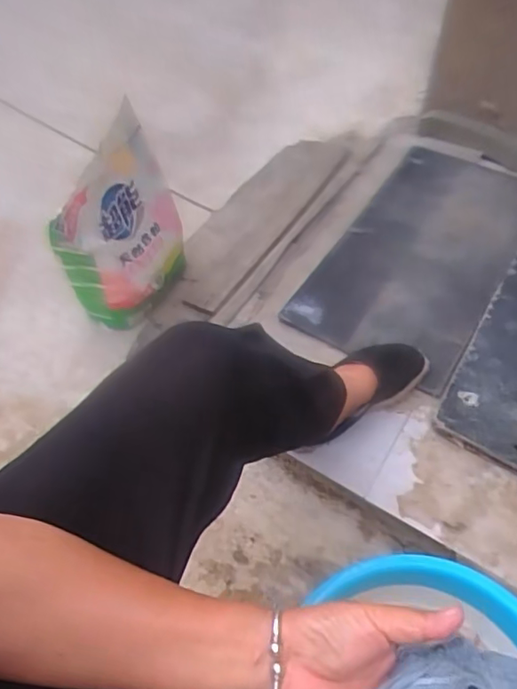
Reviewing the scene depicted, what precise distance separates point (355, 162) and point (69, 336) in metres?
0.666

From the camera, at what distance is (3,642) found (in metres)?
0.324

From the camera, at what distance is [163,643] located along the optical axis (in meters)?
0.341

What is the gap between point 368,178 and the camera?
1.110 meters

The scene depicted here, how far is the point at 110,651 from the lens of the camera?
33.6 cm

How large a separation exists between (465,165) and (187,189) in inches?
23.23

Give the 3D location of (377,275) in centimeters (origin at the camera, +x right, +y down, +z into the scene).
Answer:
(20.6, -11.8, 94.6)

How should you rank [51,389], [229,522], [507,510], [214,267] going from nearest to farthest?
1. [507,510]
2. [229,522]
3. [51,389]
4. [214,267]

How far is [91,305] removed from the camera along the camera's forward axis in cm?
94.5

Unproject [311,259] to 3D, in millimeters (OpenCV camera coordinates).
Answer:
(95, -152, 984)

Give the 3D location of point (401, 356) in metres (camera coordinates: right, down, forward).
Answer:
(0.218, 0.018, 0.834)

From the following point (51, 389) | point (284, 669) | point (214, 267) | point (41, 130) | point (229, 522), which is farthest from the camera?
point (41, 130)

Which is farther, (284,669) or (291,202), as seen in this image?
(291,202)

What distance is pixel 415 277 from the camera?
942mm

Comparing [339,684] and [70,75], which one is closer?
[339,684]

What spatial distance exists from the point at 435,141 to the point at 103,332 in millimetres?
792

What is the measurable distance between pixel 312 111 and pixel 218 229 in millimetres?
385

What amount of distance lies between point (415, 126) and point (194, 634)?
1.146 meters

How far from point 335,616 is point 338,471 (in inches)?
15.94

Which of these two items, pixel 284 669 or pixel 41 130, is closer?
pixel 284 669

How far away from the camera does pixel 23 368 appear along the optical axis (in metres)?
0.950

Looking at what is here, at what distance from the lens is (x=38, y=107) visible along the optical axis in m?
1.391

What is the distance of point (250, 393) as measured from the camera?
457 millimetres
